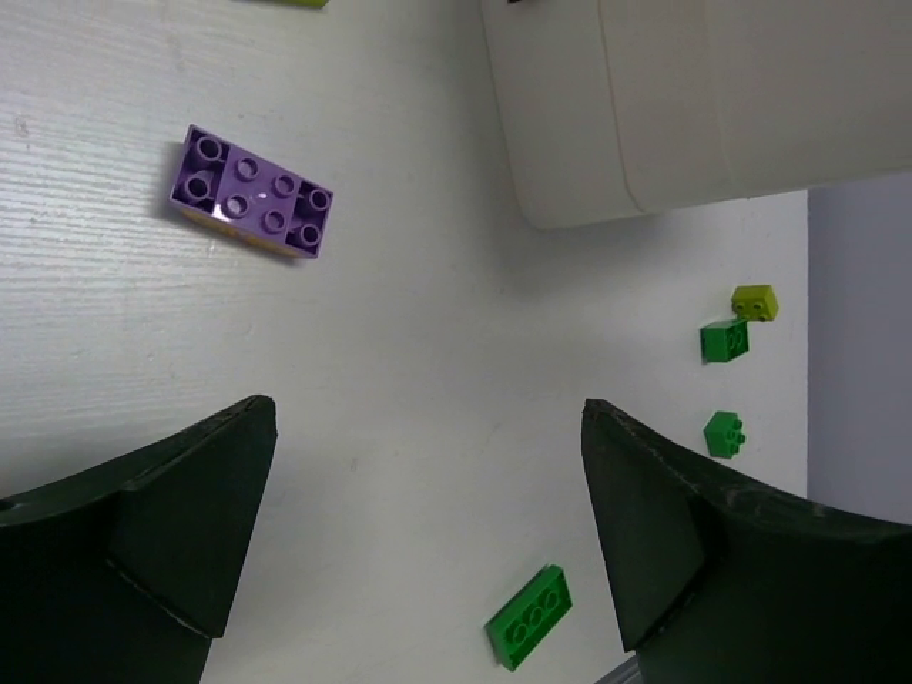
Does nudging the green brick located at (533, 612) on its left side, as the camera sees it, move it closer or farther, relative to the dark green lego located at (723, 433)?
closer

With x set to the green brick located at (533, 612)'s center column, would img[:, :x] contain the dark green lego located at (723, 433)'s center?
no

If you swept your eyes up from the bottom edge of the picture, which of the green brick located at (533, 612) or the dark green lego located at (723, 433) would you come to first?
the green brick

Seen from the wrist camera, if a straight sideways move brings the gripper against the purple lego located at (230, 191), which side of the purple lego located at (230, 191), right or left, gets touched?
right

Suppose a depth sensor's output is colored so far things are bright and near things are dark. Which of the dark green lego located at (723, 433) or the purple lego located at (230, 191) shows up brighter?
the dark green lego

